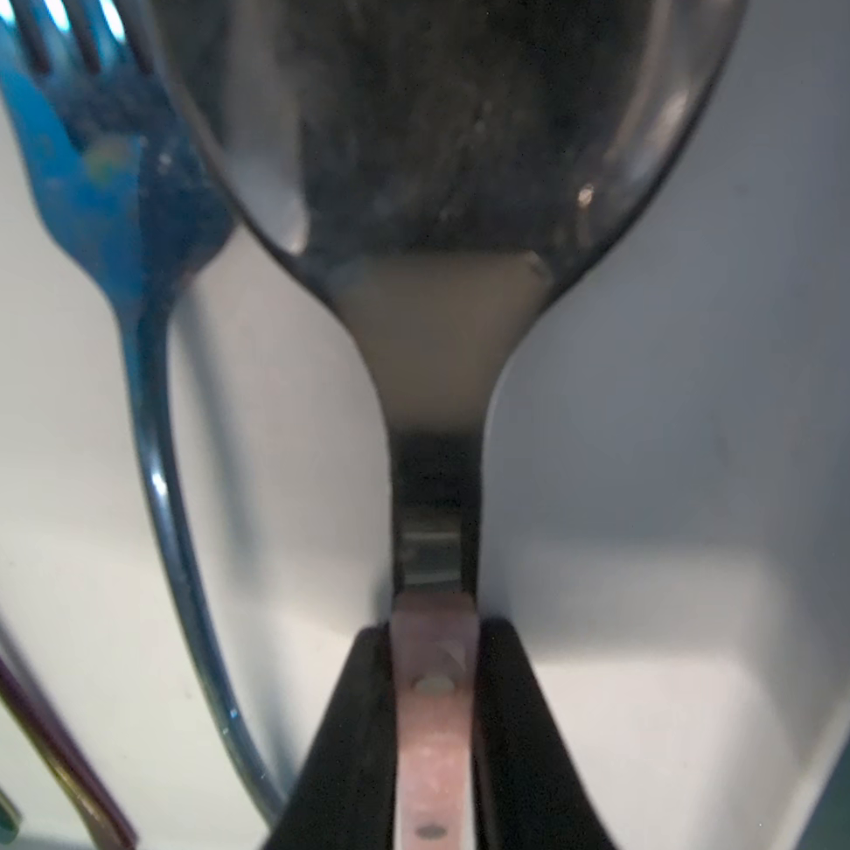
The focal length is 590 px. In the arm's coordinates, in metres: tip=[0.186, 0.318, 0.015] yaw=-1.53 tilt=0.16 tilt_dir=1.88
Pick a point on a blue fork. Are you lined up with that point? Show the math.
Blue fork: at (131, 209)
Spot straight below the gripper: (447, 688)
Offset right in the picture ≈ -0.037 m
Offset up in the picture ≈ 0.071 m
Picture right, in the arm's axes = (cos(yaw), sin(yaw)) = (cos(-1.53), sin(-1.53)) = (0.041, -0.999)
Picture up, in the arm's axes = (-sin(yaw), cos(yaw)) = (0.999, 0.041)
Move = offset right × picture right + offset up × picture up = -0.037 × (0.041, -0.999) + 0.071 × (0.999, 0.041) = (0.069, 0.040) m
Target = tip + move = (0.186, 0.318) + (0.069, 0.040) = (0.255, 0.358) m
Distance to move = √(0.069² + 0.040²) = 0.080 m
Lined up (within 0.02 m)? 0.080 ≥ 0.02, so no
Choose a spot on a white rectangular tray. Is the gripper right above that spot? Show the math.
White rectangular tray: at (748, 406)
Spot straight below the gripper: (447, 688)
Offset right in the picture ≈ 0.032 m
Offset up in the picture ≈ 0.052 m
Picture right, in the arm's axes = (cos(yaw), sin(yaw)) = (cos(-1.53), sin(-1.53)) = (0.041, -0.999)
Picture up, in the arm's axes = (-sin(yaw), cos(yaw)) = (0.999, 0.041)
Move = offset right × picture right + offset up × picture up = 0.032 × (0.041, -0.999) + 0.052 × (0.999, 0.041) = (0.053, -0.030) m
Target = tip + move = (0.186, 0.318) + (0.053, -0.030) = (0.239, 0.288) m
Distance to move = √(0.053² + (-0.030)²) = 0.061 m
Lined up (within 0.02 m)? 0.061 ≥ 0.02, so no
